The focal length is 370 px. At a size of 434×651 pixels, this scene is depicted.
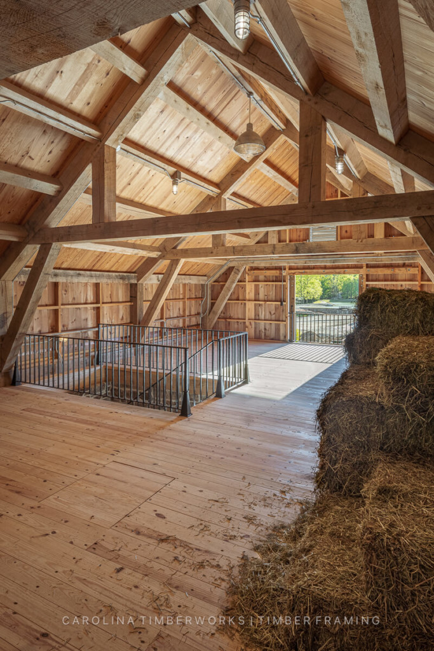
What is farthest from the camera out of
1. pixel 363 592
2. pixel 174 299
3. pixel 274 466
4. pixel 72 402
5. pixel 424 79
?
pixel 174 299

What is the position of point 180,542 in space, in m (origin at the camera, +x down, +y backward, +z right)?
(1.42, -2.42, -0.24)

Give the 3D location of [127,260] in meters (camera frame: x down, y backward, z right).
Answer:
(-1.71, -9.72, -2.35)

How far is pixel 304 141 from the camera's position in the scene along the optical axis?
3658 mm

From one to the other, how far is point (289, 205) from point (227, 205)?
228 inches

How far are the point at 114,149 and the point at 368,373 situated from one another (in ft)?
14.3

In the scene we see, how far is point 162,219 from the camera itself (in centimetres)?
486

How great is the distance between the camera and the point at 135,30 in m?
4.36

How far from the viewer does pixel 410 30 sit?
72.4 inches

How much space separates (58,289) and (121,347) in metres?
2.16

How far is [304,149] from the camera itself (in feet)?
12.1

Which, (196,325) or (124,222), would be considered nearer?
(124,222)

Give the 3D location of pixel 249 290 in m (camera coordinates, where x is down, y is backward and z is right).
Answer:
(-1.27, -13.34, 1.17)

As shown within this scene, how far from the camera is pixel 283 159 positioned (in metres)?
8.37

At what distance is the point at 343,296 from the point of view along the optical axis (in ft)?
89.0

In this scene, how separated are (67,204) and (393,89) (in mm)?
4751

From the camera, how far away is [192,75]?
5.41 m

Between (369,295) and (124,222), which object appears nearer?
(369,295)

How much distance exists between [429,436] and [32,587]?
2387mm

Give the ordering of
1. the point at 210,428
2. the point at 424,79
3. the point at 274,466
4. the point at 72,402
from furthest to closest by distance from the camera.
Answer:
the point at 72,402, the point at 210,428, the point at 274,466, the point at 424,79

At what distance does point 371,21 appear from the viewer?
5.66ft

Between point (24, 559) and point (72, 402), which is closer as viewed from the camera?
point (24, 559)

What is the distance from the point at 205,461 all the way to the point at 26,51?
336 centimetres
